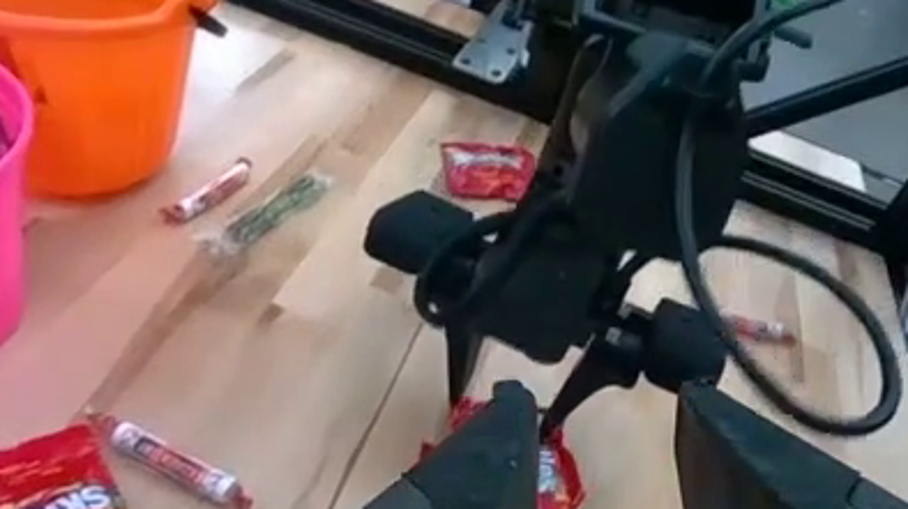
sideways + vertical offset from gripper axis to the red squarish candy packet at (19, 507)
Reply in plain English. Needs 9.0 inches to the left and 5.4 inches down to point at the red squarish candy packet at (19, 507).
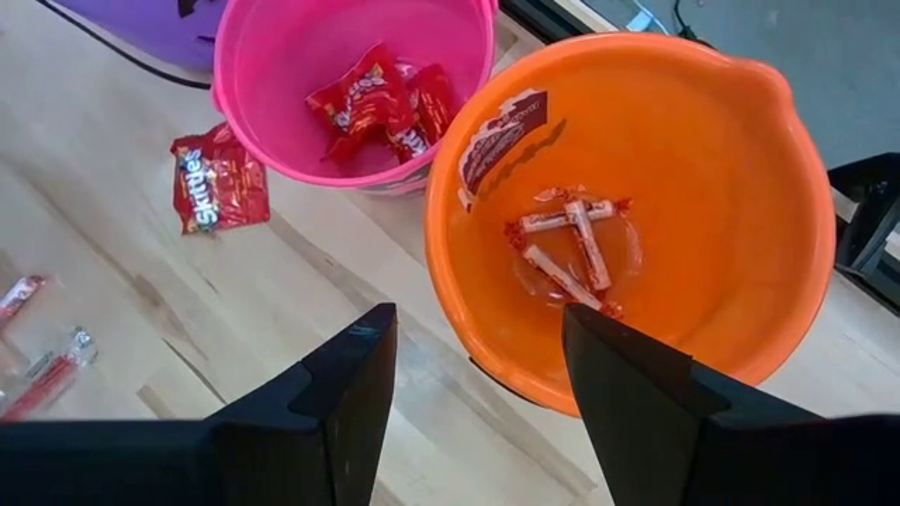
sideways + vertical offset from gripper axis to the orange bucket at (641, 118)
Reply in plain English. Needs 3.5 inches to the right and 1.4 inches up to point at the orange bucket at (641, 118).
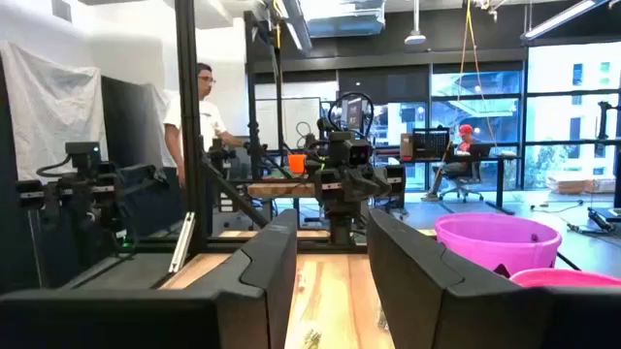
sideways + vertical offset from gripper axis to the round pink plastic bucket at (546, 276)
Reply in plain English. Needs 10.9 inches to the right and 7.7 inches down to point at the round pink plastic bucket at (546, 276).
